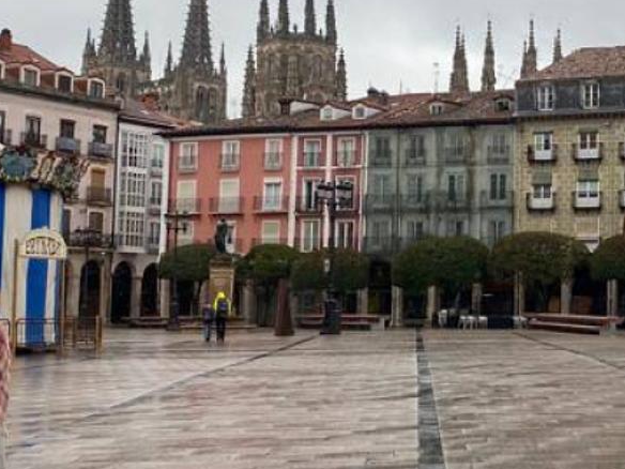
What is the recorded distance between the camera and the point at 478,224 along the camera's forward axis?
220 ft

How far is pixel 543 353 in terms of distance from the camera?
2711 cm

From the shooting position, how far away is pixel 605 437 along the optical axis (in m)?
11.0

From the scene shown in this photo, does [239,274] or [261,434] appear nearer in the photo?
[261,434]

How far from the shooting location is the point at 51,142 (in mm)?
69405

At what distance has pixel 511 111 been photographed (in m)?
67.7

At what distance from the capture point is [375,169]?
229ft

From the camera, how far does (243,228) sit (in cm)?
7158

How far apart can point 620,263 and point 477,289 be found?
9927mm

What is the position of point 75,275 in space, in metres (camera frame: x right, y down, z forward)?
(-14.17, 2.47, 70.47)

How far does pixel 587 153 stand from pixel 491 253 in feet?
28.3

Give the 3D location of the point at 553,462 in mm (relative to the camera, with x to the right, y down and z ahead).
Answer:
(2034, 1921, 9535)

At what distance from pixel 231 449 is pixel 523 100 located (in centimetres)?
5822

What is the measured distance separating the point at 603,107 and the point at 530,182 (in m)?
5.98

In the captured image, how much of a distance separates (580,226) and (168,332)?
2705 cm

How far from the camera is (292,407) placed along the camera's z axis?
14434mm

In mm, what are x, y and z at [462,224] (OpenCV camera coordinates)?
(8927, -601, 67461)

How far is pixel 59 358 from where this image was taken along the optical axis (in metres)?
27.2

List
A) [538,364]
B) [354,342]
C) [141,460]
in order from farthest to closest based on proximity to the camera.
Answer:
1. [354,342]
2. [538,364]
3. [141,460]

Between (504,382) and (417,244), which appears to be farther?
(417,244)

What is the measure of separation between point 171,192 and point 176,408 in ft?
198

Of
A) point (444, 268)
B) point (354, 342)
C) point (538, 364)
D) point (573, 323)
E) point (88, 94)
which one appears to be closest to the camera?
point (538, 364)

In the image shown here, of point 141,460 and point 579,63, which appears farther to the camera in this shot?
point 579,63
